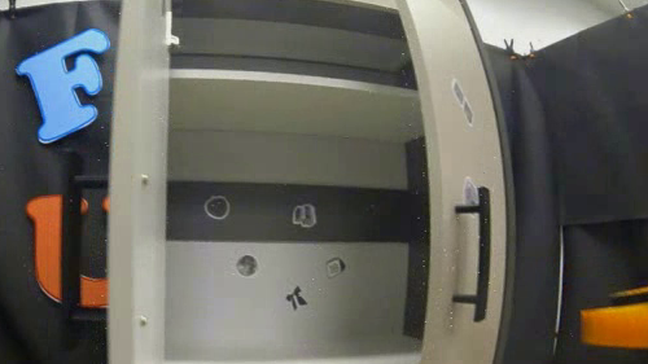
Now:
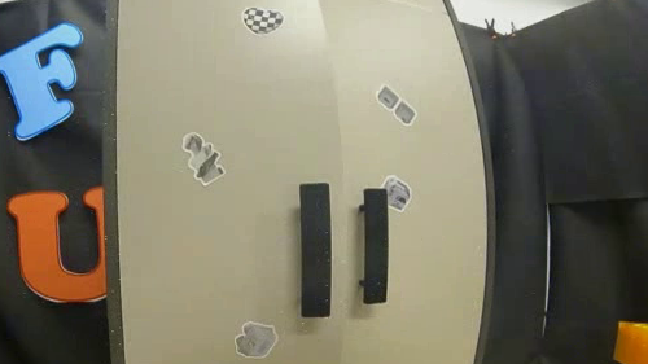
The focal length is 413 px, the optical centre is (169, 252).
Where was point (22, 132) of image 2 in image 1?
[45, 135]
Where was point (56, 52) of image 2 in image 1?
[82, 57]
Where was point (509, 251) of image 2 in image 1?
[523, 271]
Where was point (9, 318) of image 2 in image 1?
[20, 319]
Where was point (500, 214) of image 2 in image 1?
[515, 233]
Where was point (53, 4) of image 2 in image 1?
[82, 10]
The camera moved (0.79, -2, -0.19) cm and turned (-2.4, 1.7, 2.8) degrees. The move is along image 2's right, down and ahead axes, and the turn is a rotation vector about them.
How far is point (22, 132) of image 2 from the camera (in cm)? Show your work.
Same point in image 1: (45, 135)
Lens distortion: too large to triangulate
Estimated depth: about 95.1 cm
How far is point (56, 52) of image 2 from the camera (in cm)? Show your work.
Same point in image 1: (82, 57)
Lens distortion: too large to triangulate
Estimated depth: about 92.6 cm
